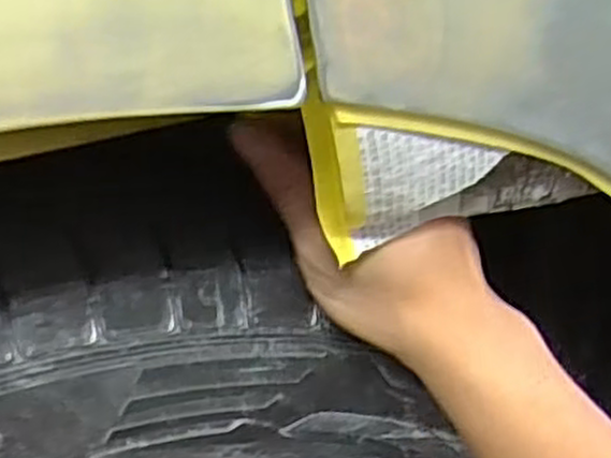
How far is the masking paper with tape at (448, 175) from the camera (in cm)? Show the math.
Edges: (335, 257), (590, 184)
True span ≈ 9.3 cm
Span in pixels = √((590 - 335)² + (257 - 184)²) = 265 px
Focal length ≈ 830 px
Distance from the camera = focal length · true span / span in pixels = 830 · 9.3 / 265 = 29.1 cm
